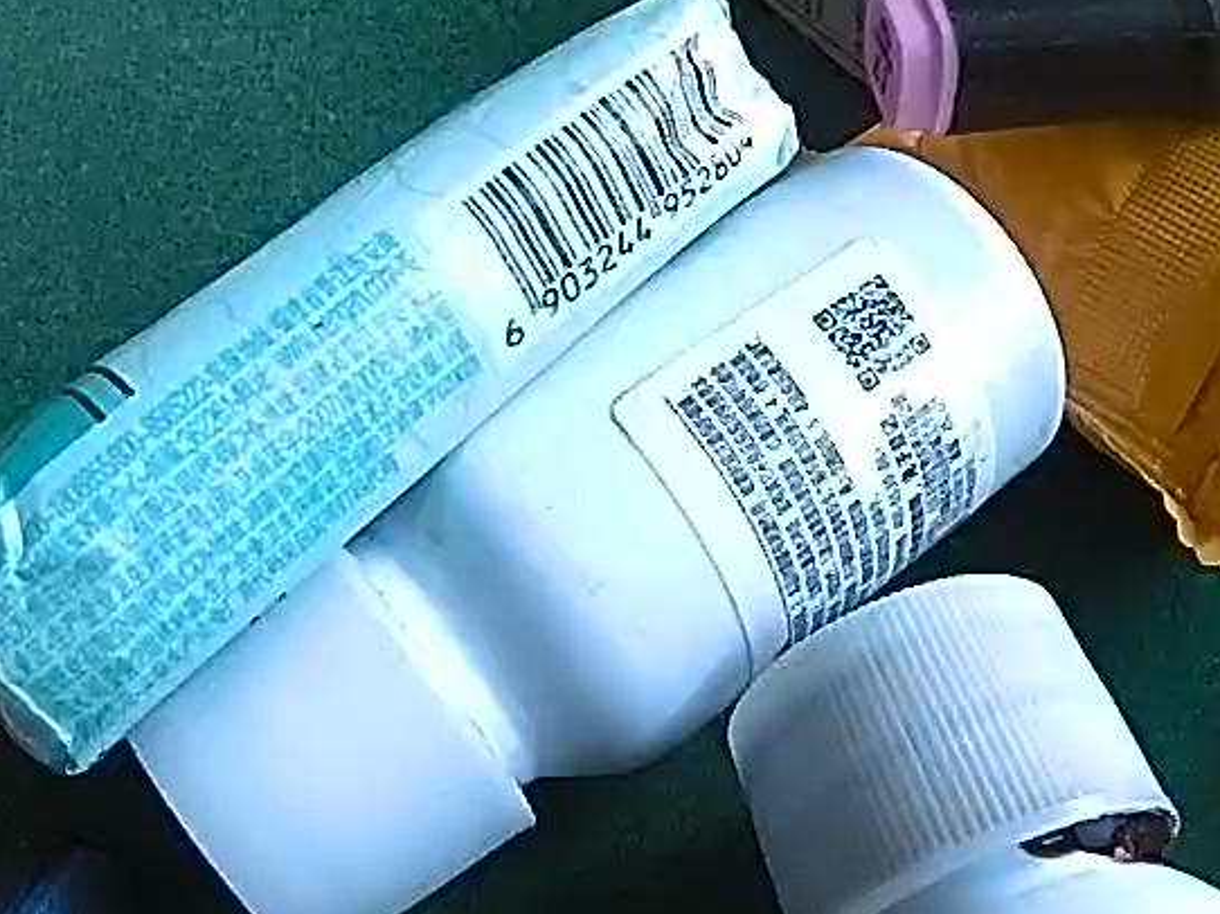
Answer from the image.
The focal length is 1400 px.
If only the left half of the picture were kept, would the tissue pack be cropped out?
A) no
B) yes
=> A) no
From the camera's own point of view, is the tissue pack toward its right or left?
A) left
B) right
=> A) left
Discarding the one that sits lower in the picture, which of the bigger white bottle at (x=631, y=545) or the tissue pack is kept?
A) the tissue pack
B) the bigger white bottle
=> A) the tissue pack
